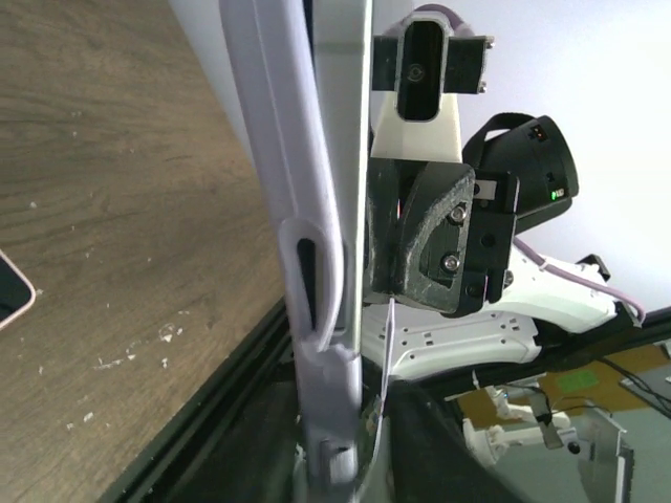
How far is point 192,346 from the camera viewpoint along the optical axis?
447mm

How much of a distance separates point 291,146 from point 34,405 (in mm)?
330

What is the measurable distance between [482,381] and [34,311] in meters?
0.72

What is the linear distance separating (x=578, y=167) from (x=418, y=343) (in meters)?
0.45

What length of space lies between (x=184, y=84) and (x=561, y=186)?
592 millimetres

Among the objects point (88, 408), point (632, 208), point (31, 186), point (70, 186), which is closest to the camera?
point (88, 408)

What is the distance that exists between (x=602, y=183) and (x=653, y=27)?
0.776 feet

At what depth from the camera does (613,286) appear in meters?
0.74

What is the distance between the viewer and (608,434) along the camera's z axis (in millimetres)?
708

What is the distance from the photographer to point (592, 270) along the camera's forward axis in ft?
1.38

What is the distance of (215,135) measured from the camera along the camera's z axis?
67.0 centimetres

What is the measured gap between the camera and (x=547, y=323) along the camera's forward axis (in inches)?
18.55

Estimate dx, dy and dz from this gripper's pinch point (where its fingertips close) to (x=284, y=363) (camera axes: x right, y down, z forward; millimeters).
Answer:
(-77, 116, 477)

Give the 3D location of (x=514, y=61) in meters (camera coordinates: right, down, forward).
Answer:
(0.284, -0.316, 0.663)

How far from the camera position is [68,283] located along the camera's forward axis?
0.34 m

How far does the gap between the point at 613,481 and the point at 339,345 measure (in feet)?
2.63

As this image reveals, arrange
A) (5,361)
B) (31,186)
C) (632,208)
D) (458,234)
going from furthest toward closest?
(632,208), (31,186), (5,361), (458,234)

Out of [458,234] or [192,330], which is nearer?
[458,234]

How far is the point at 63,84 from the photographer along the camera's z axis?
0.42 meters

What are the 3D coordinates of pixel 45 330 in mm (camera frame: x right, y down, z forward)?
(-227, 58, 313)

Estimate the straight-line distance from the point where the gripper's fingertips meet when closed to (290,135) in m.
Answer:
0.06

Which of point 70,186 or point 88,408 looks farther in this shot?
point 70,186

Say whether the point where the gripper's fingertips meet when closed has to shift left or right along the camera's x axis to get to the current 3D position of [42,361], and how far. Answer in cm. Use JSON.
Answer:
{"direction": "left", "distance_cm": 22.2}

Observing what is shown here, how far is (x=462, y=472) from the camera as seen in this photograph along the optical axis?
0.06 m

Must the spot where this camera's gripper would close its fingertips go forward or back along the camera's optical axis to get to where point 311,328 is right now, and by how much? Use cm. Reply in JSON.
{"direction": "back", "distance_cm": 1.8}

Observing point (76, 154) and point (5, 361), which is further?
point (76, 154)

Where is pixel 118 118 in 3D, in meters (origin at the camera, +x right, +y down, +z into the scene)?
(-0.259, -0.160, 0.477)
